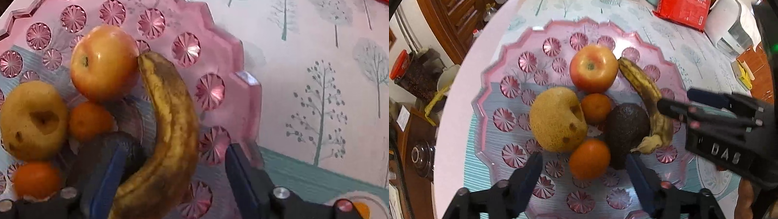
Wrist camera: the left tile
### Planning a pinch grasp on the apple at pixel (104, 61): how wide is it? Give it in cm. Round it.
I'd estimate 6 centimeters.

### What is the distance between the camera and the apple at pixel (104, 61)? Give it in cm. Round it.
16 centimeters from the camera.

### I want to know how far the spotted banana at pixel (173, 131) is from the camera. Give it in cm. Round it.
Roughly 15 centimeters from the viewpoint.

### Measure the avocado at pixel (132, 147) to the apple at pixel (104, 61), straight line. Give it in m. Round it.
Best guess: 0.07 meters.

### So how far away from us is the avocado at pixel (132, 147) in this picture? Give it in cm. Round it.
Depth: 16 centimeters.

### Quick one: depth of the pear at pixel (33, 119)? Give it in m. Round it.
Its depth is about 0.16 meters.

